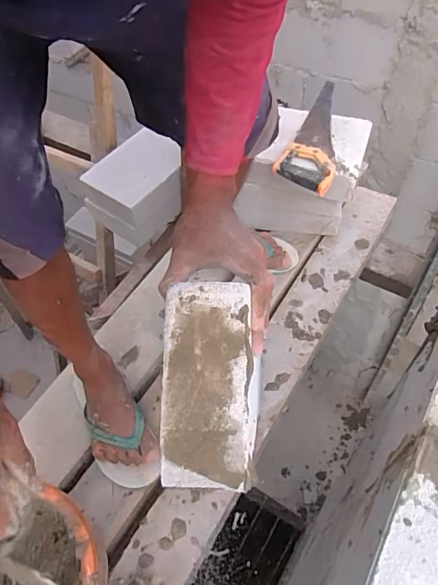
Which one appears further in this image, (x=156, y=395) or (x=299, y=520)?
(x=299, y=520)

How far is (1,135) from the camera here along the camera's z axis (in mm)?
473

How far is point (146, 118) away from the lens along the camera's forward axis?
76.4cm

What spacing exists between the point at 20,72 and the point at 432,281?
1.668 m

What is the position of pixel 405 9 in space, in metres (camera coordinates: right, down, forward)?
(0.505, -0.763, 1.157)

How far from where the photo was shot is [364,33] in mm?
1267

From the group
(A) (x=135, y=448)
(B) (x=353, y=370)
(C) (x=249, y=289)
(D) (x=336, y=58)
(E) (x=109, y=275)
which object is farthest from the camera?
(B) (x=353, y=370)

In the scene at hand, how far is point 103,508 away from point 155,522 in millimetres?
95

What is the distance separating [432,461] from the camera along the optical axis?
50.3 centimetres

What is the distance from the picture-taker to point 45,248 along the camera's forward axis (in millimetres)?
572

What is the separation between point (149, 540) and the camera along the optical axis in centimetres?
71.0

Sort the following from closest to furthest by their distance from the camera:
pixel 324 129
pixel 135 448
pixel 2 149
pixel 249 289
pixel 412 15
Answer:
pixel 249 289 → pixel 2 149 → pixel 135 448 → pixel 324 129 → pixel 412 15

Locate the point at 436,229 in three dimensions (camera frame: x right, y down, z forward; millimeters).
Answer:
(797, -230, 1571)

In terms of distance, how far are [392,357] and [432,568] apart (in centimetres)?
194.4

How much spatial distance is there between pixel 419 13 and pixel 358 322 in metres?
1.444

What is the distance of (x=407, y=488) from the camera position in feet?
1.608

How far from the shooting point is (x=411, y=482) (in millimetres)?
493

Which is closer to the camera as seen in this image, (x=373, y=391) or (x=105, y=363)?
(x=105, y=363)

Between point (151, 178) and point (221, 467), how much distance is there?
2.971 feet

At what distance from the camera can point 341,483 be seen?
2.509 m

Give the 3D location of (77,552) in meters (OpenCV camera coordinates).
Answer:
(-0.177, 0.323, 0.533)

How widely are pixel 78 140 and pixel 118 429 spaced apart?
3.554 ft

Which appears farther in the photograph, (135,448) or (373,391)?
(373,391)
